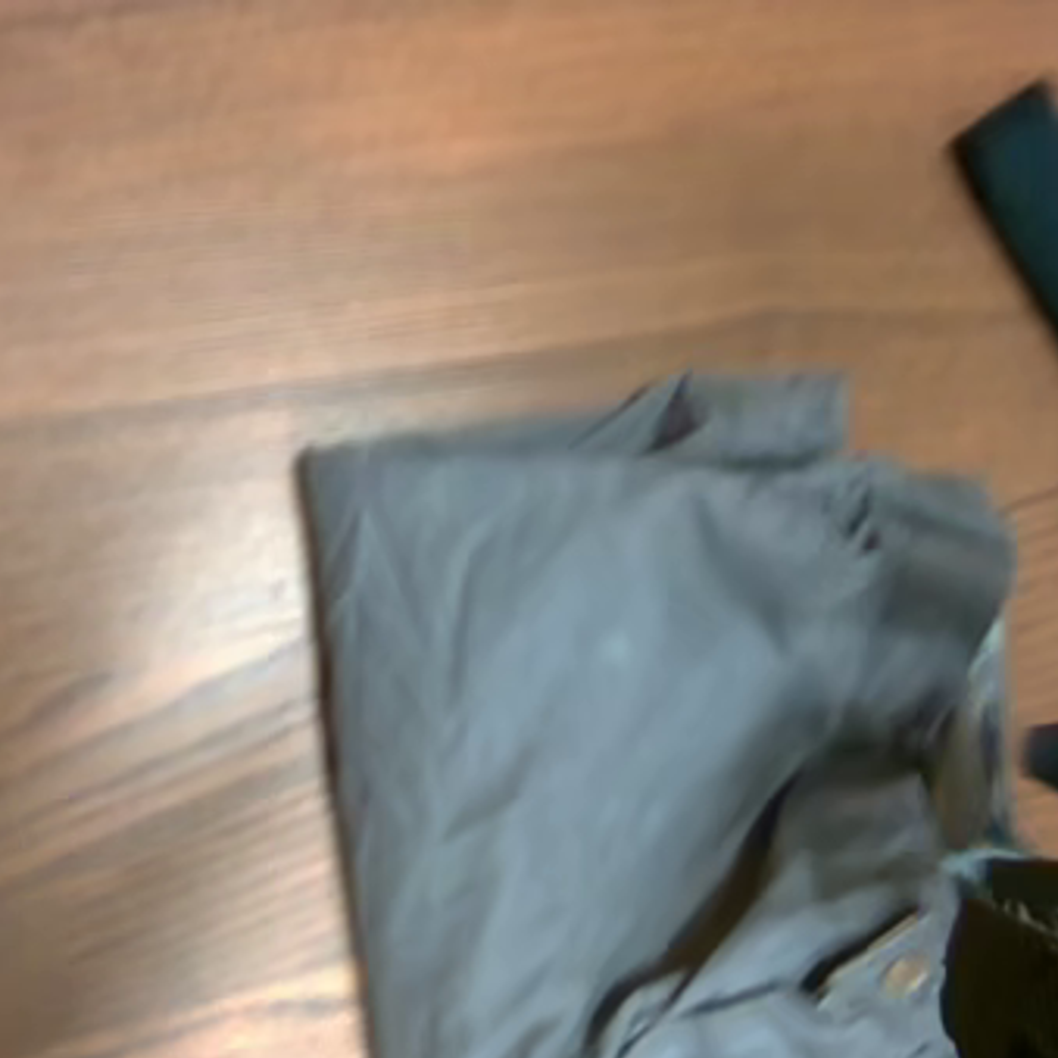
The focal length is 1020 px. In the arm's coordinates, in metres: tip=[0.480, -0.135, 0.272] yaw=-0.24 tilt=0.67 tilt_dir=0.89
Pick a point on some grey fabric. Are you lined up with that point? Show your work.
Grey fabric: at (660, 607)
Going straight down, the gripper lands at: (213, 763)
Gap right in the picture ≈ 0.156 m
Gap up in the picture ≈ 0.059 m
Picture right, in the arm's axes = (cos(yaw), sin(yaw)) = (cos(-0.24), sin(-0.24)) = (0.971, -0.238)
Picture up, in the arm's axes = (-sin(yaw), cos(yaw)) = (0.238, 0.971)
Move = gap right · picture right + gap up · picture up = 0.156 · (0.971, -0.238) + 0.059 · (0.238, 0.971) = (0.166, 0.020) m
Target = tip + move = (0.480, -0.135) + (0.166, 0.020) = (0.646, -0.115) m
Distance to move = √(0.166² + 0.020²) = 0.167 m
Lined up (within 0.02 m)? 0.167 ≥ 0.02, so no
